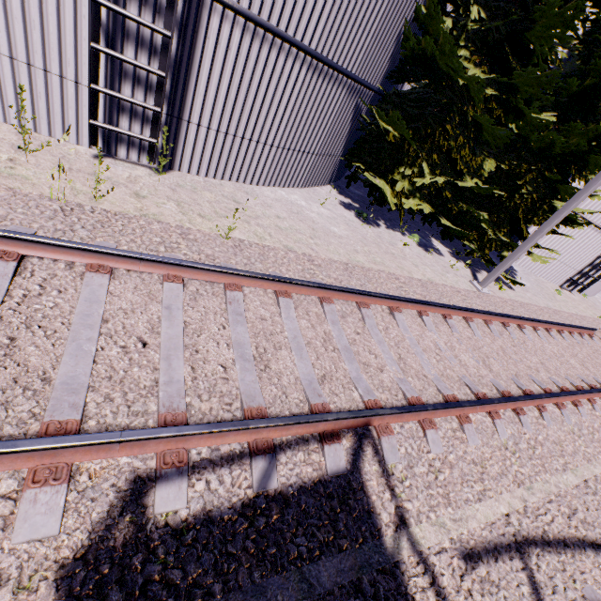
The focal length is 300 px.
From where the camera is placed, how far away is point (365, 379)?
4031 mm

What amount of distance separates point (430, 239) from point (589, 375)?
5688 mm

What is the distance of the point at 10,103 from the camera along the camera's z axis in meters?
4.60

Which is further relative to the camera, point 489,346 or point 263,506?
point 489,346

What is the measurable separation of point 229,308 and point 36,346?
6.17 ft

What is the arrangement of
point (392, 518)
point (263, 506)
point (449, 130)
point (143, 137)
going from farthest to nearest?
point (449, 130)
point (143, 137)
point (392, 518)
point (263, 506)

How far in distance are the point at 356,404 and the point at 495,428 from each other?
8.18 feet

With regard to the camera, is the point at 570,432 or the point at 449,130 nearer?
the point at 570,432

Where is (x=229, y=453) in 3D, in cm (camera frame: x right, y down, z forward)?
(-63, 135, 266)

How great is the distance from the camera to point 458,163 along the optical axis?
26.8 ft

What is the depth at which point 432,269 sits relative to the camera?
28.1 feet

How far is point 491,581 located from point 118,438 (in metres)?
3.70

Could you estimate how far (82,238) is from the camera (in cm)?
362

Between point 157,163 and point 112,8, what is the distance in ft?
7.42

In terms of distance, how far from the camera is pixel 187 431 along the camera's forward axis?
2395 millimetres

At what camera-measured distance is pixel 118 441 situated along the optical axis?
2.16m

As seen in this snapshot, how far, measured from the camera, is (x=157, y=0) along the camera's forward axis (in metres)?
4.26

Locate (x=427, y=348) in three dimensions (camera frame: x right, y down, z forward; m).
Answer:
(2.23, 0.85, 5.26)

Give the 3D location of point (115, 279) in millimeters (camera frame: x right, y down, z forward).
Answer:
(-2113, -241, 3424)

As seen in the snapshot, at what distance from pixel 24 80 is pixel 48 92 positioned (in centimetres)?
28

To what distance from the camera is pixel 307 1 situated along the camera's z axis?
507cm

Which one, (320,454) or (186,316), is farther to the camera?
(186,316)

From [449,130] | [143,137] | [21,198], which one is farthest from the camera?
[449,130]
